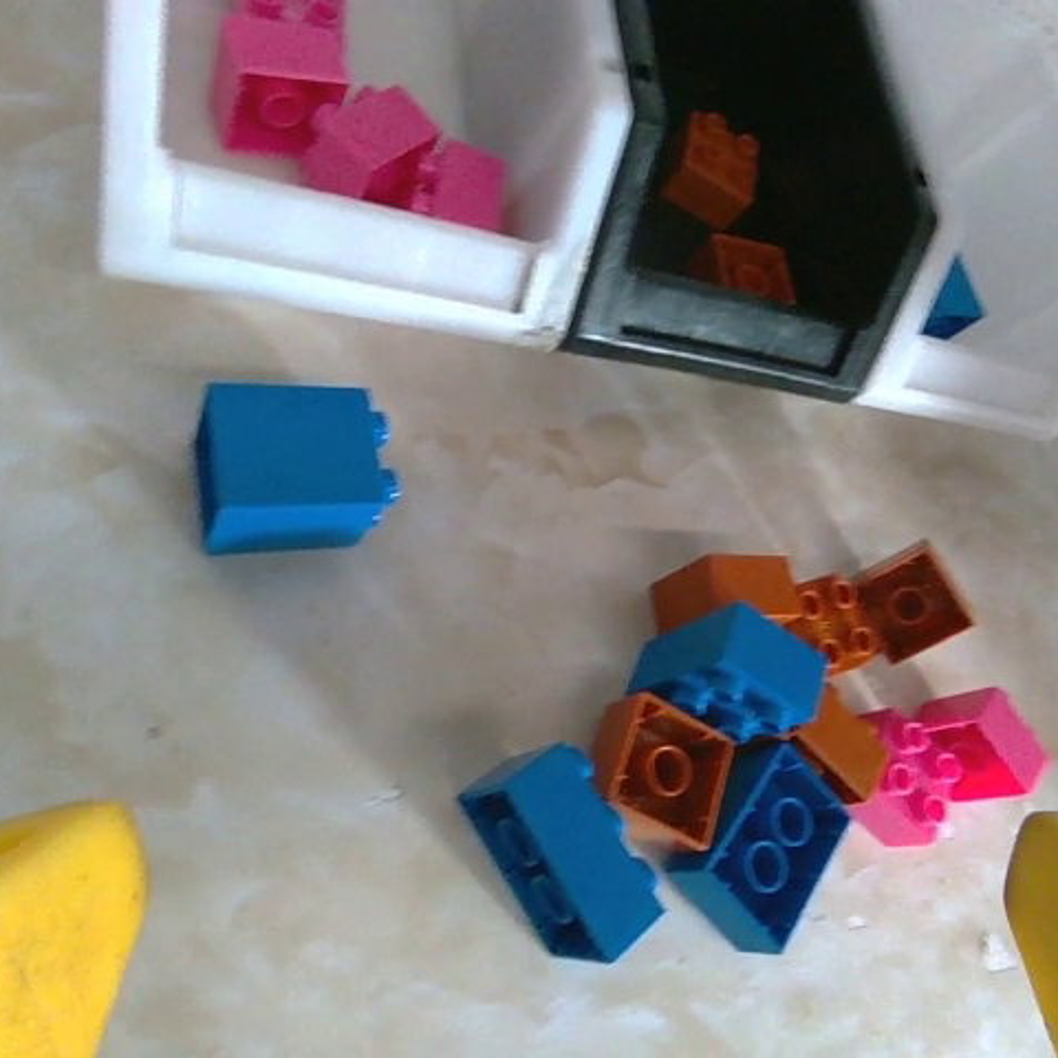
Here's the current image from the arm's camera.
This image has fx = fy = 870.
Q1. In a horizontally flipped copy of this photo, is the long blue lego at column 959, row 307 to the right or left of the blue brick at column 783, row 821?
A1. Left.

Q2. If this photo were flipped top-to-bottom, would the long blue lego at column 959, row 307 be to the right or left of the blue brick at column 783, row 821?
A2. Right.

